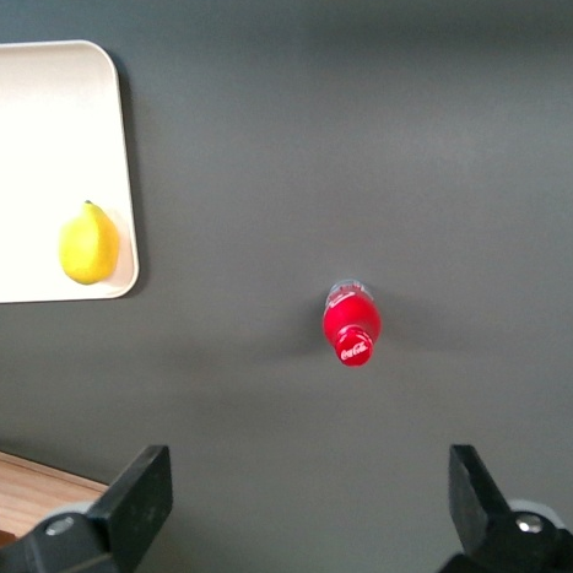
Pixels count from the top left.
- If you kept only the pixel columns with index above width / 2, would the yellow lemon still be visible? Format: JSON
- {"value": "no"}
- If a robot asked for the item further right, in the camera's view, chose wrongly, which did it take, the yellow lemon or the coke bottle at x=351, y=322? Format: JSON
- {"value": "the yellow lemon"}
